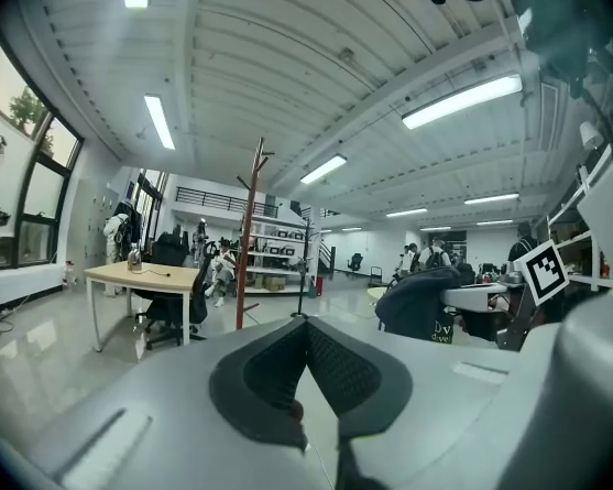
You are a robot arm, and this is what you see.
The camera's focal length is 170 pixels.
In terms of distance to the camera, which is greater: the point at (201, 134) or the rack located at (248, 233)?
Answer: point at (201, 134)
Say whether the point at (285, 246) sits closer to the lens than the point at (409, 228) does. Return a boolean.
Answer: True
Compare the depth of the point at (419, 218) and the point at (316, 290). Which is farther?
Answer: point at (419, 218)
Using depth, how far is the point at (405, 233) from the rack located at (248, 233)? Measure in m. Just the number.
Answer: 5.69
